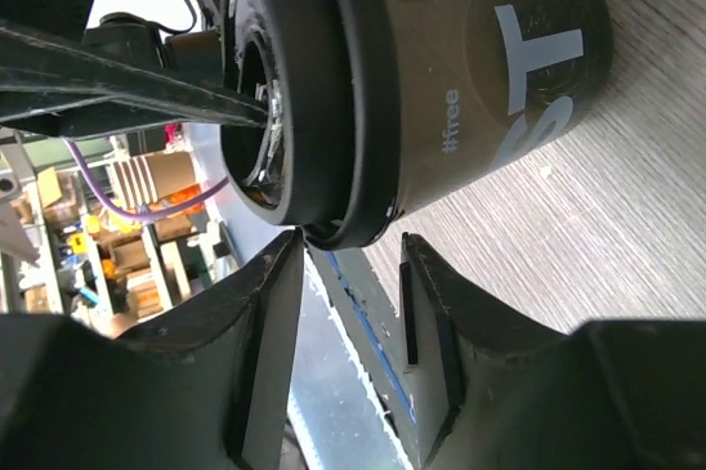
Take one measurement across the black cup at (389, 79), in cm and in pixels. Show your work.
True size ≈ 11.9 cm
Endpoints: (223, 78), (605, 82)
Apparent size = √((605 − 223)² + (82 − 78)²) = 382 px
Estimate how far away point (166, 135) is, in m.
1.06
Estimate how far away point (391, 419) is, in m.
0.41
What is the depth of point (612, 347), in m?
0.03
